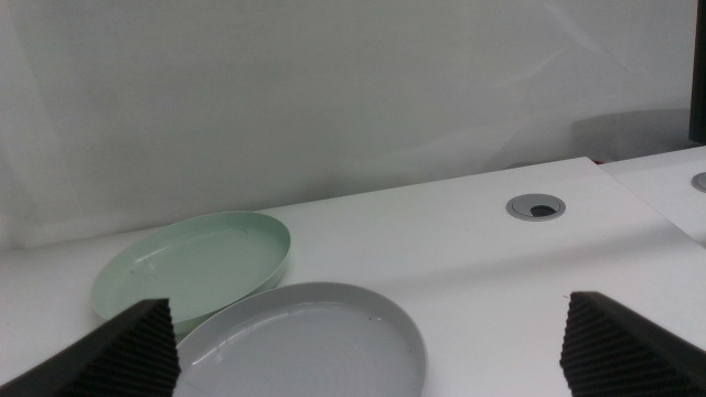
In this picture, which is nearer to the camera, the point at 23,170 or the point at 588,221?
the point at 588,221

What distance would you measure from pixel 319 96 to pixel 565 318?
350 mm

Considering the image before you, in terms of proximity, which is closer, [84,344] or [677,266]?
[84,344]

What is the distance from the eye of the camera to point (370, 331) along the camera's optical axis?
0.377 m

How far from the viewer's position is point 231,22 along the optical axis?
52.4cm

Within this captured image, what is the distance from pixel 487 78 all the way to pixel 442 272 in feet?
0.911

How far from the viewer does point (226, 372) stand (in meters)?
0.359

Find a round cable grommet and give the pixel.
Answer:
(538,207)

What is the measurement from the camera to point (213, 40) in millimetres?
529

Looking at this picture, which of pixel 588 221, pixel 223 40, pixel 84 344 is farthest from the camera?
pixel 223 40

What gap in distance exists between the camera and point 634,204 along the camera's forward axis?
19.98 inches

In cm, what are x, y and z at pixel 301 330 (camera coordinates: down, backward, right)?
(10.3, -38.9, -4.0)

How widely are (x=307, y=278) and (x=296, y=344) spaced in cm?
8.9

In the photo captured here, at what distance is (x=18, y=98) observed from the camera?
20.80 inches

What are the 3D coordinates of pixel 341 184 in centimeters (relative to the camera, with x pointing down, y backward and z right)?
(-1.6, -62.8, -1.5)

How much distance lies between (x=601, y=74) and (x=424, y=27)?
0.244m

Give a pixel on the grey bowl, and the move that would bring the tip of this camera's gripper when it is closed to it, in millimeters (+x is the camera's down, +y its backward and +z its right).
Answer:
(298, 347), offset (80, -253, -47)

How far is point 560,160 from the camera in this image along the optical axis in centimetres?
67.0

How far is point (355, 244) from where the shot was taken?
50.1 centimetres
